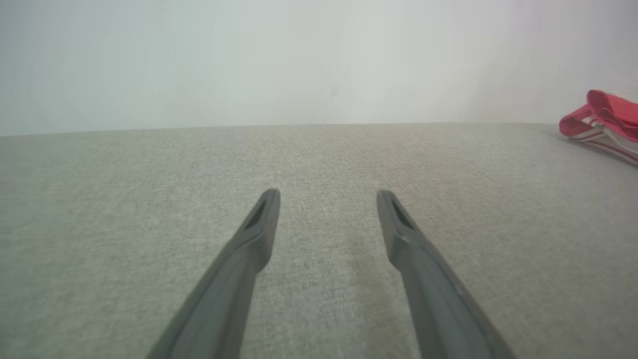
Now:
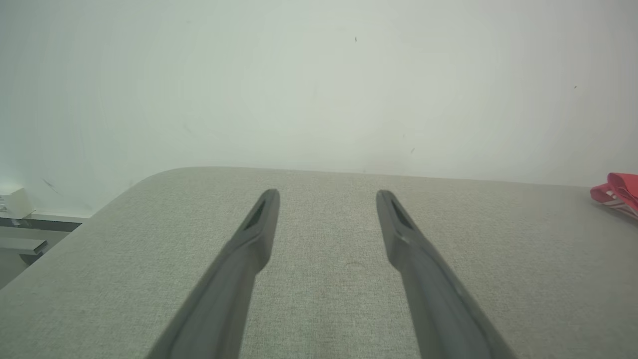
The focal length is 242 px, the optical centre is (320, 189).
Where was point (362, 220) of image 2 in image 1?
[215, 214]
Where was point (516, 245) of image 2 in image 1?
[521, 218]
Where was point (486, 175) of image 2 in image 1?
[423, 121]
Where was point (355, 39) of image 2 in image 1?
out of view
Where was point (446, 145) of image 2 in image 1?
[376, 82]
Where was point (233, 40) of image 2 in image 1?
out of view
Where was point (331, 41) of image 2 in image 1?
out of view
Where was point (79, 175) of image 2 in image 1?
out of view
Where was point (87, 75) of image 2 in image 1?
out of view
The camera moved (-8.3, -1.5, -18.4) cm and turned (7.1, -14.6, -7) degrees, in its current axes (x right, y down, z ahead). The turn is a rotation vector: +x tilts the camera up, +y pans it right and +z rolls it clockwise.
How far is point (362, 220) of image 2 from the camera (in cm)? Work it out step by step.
Match in image 1: (215, 214)
Lens distortion: small
Corrected for the turn = (215, 214) rotated by (-7.1, 14.6, 7) degrees = (277, 233)
Parallax in x = 277 − 362 = -85 px
Pixels from centre = 277 − 320 = -43 px
Depth = (focal length × move right − pixels from centre × move ahead) ÷ parallax = (242 × (-8.3) − (-43) × (-18.4)) ÷ (-85) = (-2008.6 − 791.2) ÷ (-85) = -2799.8 ÷ (-85) = 32.9 cm
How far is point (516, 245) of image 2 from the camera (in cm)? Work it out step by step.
Match in image 1: (521, 218)
Lens distortion: too large to triangulate
Depth by eye ≈ 29.9 cm
